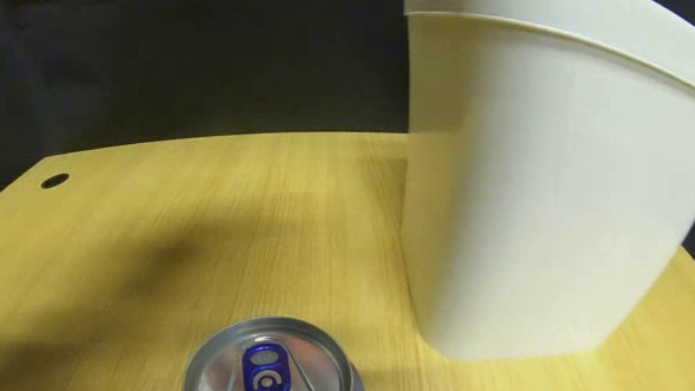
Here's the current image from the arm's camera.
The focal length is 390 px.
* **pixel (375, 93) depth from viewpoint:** 57.9 cm
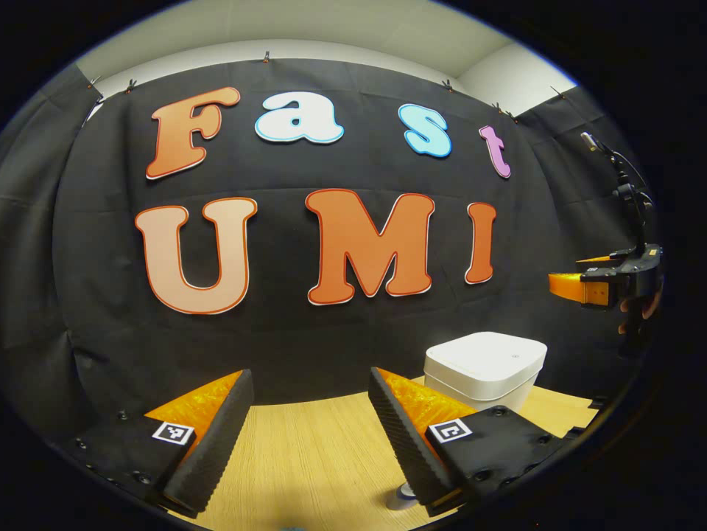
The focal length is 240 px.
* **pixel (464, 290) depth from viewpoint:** 72.4 cm
